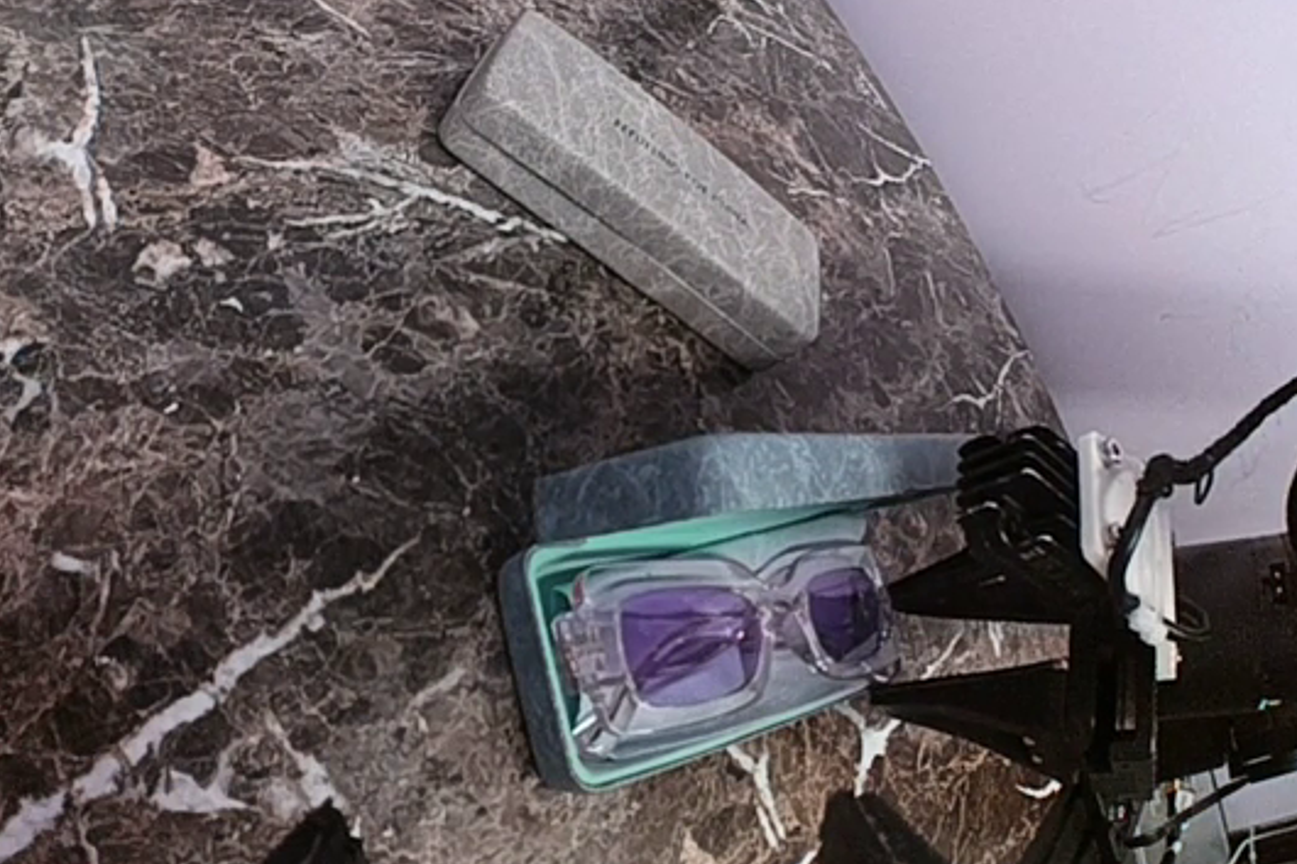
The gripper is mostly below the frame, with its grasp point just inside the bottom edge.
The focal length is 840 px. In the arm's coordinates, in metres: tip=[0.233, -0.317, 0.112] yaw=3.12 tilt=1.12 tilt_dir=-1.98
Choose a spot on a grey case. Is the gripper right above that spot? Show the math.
Grey case: at (546, 121)
Where the gripper would land: (311, 844)
Gap right in the image ≈ 0.031 m
Gap up in the image ≈ 0.214 m
Image right, in the arm's axes = (cos(yaw), sin(yaw)) = (cos(3.12), sin(3.12)) = (-1.000, 0.022)
Image up, in the arm's axes = (-sin(yaw), cos(yaw)) = (-0.022, -1.000)
Move = gap right × image right + gap up × image up = 0.031 × (-1.000, 0.022) + 0.214 × (-0.022, -1.000) = (-0.036, -0.213) m
Goal = tip + move = (0.233, -0.317) + (-0.036, -0.213) = (0.197, -0.530) m
Distance to move = √((-0.036)² + (-0.213)²) = 0.216 m
Lined up (within 0.02 m)? 0.216 ≥ 0.02, so no
